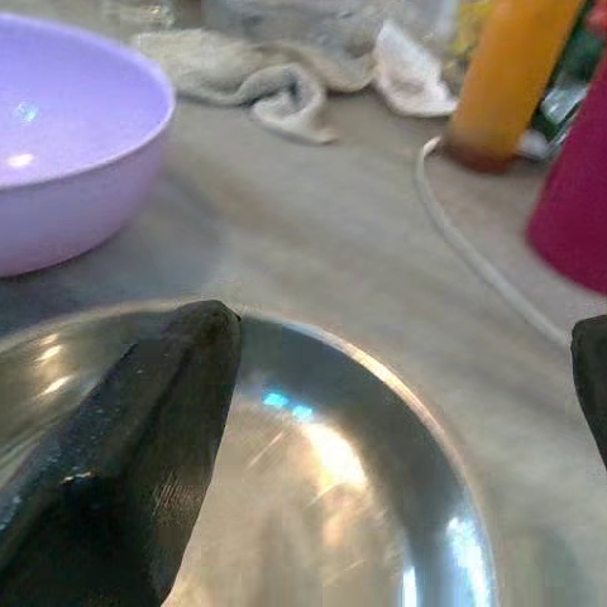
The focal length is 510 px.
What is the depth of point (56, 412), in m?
0.153
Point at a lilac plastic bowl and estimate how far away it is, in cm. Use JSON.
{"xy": [66, 110], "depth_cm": 24.2}
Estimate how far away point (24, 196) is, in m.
0.149
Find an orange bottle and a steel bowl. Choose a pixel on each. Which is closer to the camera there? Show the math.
Orange bottle: pixel (524, 34), depth ≈ 30.6 cm
Steel bowl: pixel (344, 496), depth ≈ 15.4 cm
Compare the depths: 15.4 < 30.6
Answer: steel bowl
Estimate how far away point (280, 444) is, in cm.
16.4
